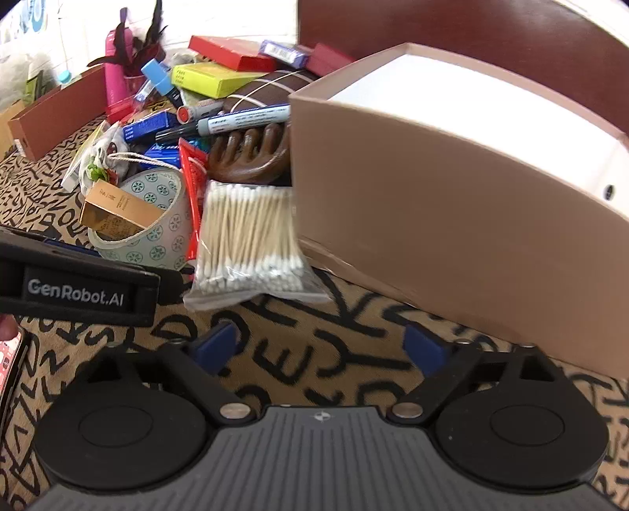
Using depth, how far is the brown box near <452, 212> from the cotton swabs near <248, 240>? Roughly is fine. 123 mm
What's the distance to the brown box near <452, 212> from the camera position? Roughly is fine. 119 mm
Say which is nearer to the lens: pixel <407, 173> or pixel <98, 194>. pixel <407, 173>
